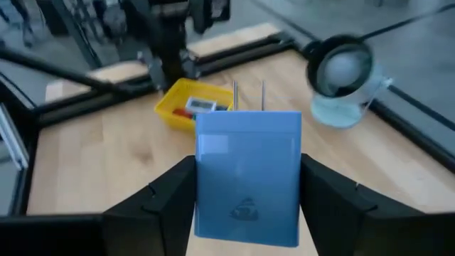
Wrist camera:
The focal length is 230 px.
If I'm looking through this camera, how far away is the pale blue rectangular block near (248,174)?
91 mm
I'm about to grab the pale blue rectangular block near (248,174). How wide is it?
41 mm
